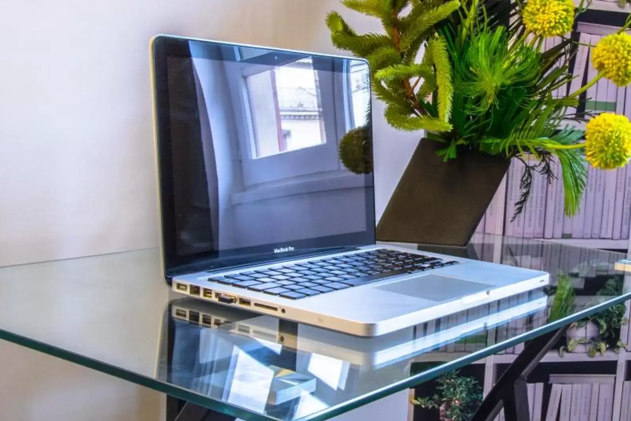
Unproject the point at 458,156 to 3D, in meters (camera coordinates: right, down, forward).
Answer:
(0.24, -0.09, 1.45)

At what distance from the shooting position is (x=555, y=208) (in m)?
2.09

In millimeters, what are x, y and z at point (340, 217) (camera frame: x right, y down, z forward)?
(38, 11, 1305)

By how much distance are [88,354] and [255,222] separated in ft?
1.36

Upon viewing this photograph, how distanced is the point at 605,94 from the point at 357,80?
0.96 m

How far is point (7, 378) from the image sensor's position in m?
1.25

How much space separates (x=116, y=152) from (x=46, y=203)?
0.42 feet

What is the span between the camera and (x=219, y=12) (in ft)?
4.70

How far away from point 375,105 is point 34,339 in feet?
3.52

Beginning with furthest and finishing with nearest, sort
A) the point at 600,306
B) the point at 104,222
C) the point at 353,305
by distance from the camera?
the point at 104,222, the point at 600,306, the point at 353,305

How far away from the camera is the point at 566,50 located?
143 cm

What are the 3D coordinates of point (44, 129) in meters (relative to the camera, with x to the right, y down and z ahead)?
(-0.36, -0.11, 1.23)

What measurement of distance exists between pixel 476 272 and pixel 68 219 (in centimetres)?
57

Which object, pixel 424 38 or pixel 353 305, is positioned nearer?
pixel 353 305

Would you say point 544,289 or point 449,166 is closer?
point 544,289

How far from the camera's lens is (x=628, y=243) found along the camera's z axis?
85.1 inches

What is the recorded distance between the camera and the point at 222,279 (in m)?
1.03

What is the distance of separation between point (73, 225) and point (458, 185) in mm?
600

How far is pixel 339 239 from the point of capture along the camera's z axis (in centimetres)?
130

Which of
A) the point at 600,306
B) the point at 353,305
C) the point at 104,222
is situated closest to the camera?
the point at 353,305

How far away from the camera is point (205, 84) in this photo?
1.11 metres

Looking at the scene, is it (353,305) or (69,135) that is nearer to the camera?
(353,305)

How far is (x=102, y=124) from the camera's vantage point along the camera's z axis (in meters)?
1.29
